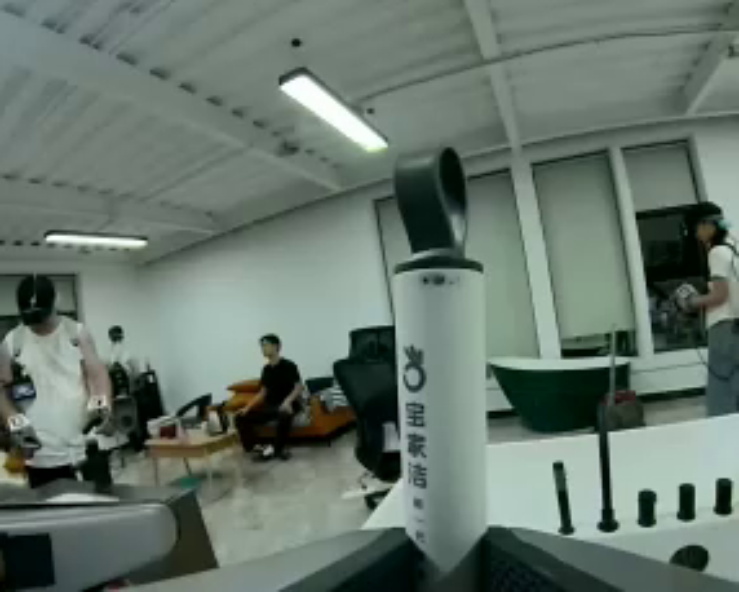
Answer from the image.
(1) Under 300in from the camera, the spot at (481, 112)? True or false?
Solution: true
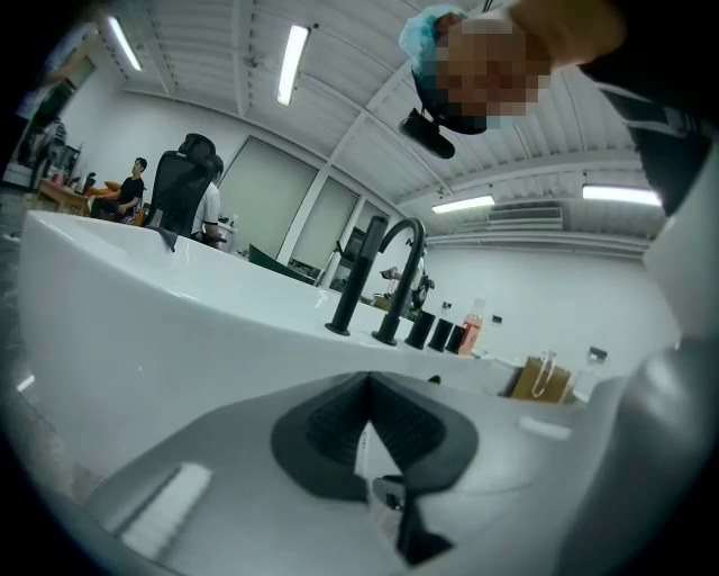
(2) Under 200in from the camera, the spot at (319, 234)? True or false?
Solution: true
